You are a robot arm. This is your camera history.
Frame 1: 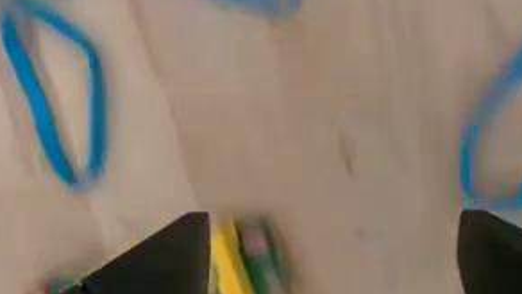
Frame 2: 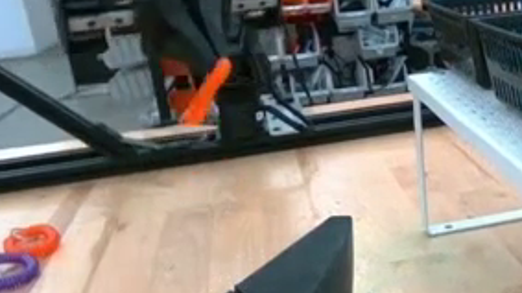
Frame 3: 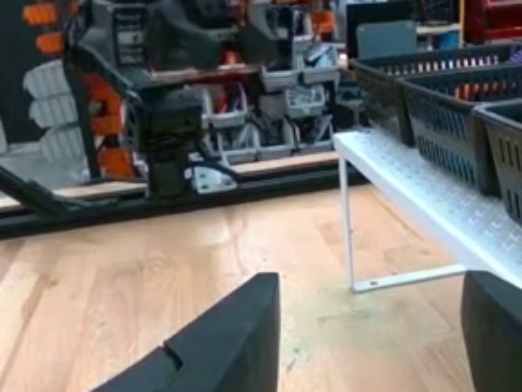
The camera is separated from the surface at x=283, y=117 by 2.40 metres.
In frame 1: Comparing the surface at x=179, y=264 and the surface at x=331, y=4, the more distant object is the surface at x=331, y=4.
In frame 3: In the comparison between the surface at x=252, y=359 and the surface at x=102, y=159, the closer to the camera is the surface at x=252, y=359.
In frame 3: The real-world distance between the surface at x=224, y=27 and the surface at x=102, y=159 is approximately 2.30 metres.
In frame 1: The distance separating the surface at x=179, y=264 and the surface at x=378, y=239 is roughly 0.13 metres.
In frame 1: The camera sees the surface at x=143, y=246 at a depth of 0.09 metres.
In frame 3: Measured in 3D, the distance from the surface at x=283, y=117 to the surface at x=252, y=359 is 2.34 metres.
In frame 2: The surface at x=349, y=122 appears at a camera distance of 0.77 metres.
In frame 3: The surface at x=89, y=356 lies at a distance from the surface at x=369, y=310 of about 0.22 metres.
